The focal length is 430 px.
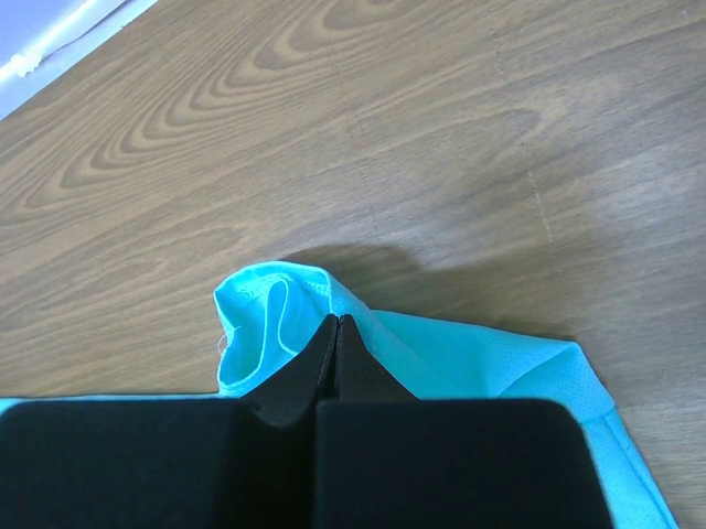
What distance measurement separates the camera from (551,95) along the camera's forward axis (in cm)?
16.4

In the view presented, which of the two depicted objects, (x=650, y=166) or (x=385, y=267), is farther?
(x=385, y=267)

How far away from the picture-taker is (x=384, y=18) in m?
0.19

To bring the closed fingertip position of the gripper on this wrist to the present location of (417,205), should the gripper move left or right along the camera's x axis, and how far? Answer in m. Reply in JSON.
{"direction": "right", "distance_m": 0.033}

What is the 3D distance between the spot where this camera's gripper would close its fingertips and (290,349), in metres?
0.05

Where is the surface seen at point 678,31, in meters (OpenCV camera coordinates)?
(0.110, -0.080, 0.146)

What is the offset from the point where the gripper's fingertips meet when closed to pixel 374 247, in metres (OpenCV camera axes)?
(0.015, -0.029, 0.052)

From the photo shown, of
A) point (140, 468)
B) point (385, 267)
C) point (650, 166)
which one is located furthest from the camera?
point (385, 267)

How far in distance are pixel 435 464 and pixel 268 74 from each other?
0.22 metres

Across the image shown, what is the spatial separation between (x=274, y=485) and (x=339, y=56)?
0.628 feet

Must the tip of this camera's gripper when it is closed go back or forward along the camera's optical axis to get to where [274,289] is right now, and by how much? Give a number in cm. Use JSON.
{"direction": "forward", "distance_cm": 5.8}

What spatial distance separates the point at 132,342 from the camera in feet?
0.91

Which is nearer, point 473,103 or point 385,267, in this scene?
point 473,103

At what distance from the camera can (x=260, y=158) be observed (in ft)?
0.73

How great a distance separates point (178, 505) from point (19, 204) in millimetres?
374

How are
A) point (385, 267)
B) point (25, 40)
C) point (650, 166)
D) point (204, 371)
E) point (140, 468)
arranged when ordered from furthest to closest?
point (25, 40), point (204, 371), point (385, 267), point (650, 166), point (140, 468)

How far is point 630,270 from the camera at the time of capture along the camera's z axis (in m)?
0.16

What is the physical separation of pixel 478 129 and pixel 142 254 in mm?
208

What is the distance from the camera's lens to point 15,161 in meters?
0.31

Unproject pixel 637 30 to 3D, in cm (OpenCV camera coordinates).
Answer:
(9.9, -8.3, 15.1)

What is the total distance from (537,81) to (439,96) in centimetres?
3.8

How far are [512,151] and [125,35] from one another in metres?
0.23

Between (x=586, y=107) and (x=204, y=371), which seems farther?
(x=204, y=371)

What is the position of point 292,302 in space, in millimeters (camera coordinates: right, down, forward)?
(-29, 16, 199)

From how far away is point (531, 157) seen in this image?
0.17 m

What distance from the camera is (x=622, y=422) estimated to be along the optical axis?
16.6 centimetres

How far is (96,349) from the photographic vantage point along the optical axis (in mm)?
295
